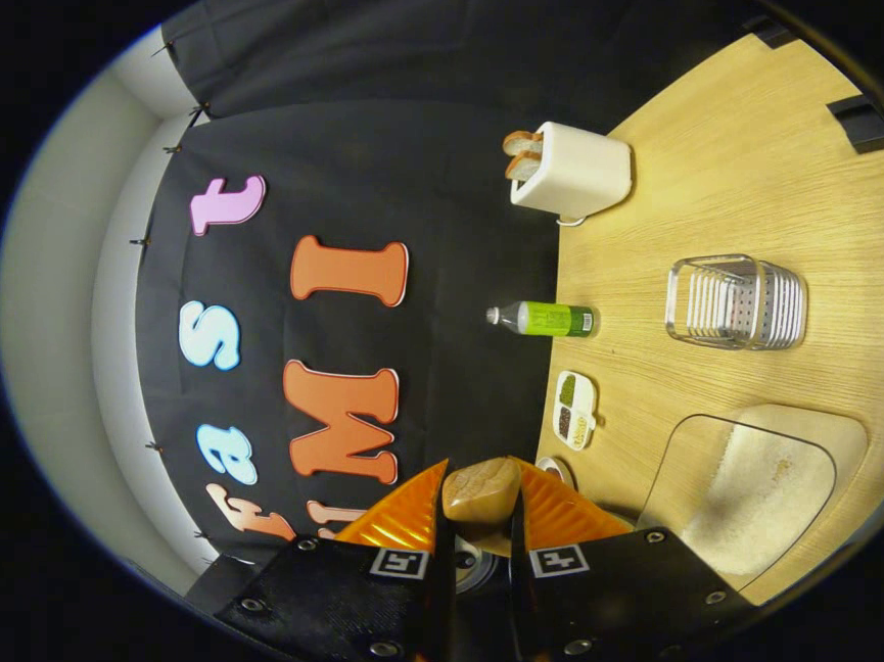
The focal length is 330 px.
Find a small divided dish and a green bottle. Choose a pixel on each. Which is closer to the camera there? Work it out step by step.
Small divided dish: at (574, 411), depth: about 60.8 cm
Green bottle: at (546, 319), depth: about 54.8 cm
Comparison: 54.8 < 60.8
Answer: green bottle
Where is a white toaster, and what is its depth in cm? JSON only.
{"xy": [574, 181], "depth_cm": 43.2}
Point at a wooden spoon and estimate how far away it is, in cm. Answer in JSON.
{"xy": [480, 498], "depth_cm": 8.2}
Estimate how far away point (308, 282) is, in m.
0.734
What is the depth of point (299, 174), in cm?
71.6
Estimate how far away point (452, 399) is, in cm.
79.5
